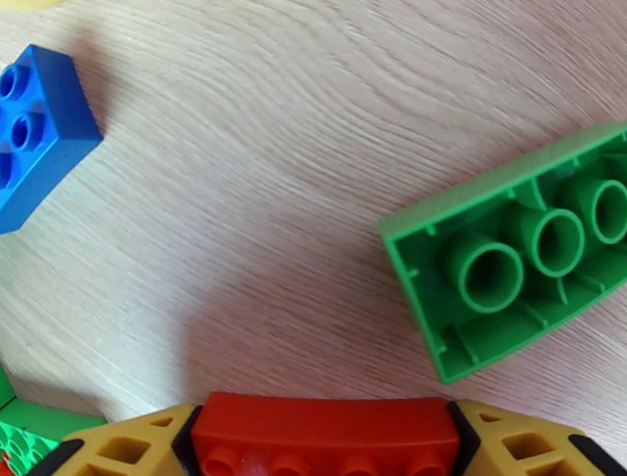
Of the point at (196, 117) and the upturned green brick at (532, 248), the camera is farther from the point at (196, 117).
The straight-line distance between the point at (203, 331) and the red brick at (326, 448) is 42 mm.
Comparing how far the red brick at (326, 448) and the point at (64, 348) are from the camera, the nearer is the red brick at (326, 448).
